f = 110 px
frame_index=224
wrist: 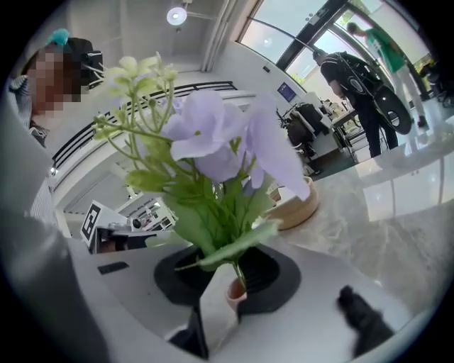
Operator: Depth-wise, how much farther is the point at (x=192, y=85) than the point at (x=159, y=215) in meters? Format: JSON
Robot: {"answer_m": 0.95}
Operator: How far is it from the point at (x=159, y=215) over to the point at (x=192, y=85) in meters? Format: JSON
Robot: {"answer_m": 3.21}
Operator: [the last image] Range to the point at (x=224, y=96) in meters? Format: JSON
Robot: {"answer_m": 2.09}
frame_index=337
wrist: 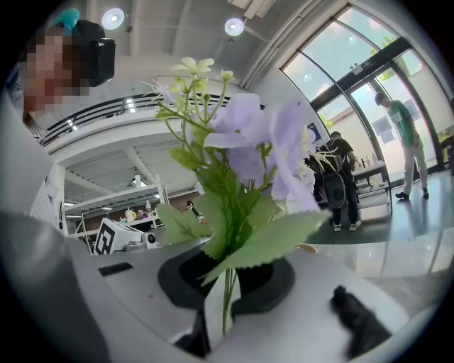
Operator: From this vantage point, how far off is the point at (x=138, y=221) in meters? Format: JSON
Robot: {"answer_m": 1.12}
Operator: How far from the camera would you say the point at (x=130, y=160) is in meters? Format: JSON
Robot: {"answer_m": 2.09}
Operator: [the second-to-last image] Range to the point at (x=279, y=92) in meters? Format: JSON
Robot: {"answer_m": 2.13}
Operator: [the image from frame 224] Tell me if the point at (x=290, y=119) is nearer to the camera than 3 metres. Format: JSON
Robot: {"answer": true}
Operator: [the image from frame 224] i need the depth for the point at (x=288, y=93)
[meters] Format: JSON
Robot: {"answer_m": 2.00}
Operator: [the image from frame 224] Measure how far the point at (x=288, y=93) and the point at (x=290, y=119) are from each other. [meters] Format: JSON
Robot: {"answer_m": 0.68}
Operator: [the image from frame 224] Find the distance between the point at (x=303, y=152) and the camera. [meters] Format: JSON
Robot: {"answer_m": 1.90}
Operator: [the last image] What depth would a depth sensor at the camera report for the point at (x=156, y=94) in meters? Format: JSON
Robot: {"answer_m": 1.85}
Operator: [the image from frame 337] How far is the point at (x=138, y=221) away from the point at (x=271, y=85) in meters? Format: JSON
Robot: {"answer_m": 4.83}
